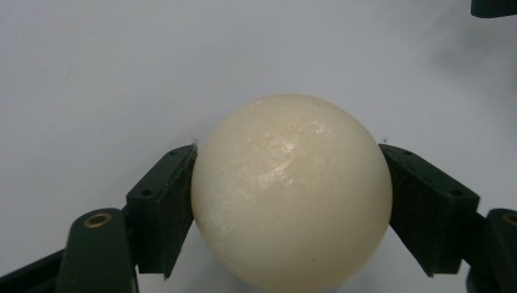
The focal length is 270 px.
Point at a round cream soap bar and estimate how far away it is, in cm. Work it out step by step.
Pixel: (292, 181)
Edge pixels: (221, 123), (363, 265)
Size in pixels = sqrt((363 - 221)**2 + (265 - 123)**2) = 201 px
Physical size ~ 5.9 cm
Depth = focal length * physical size / size in pixels = 270 * 5.9 / 201 = 7.9 cm
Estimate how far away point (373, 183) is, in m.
0.08
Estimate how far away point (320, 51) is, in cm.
18.0
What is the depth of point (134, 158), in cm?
14.7
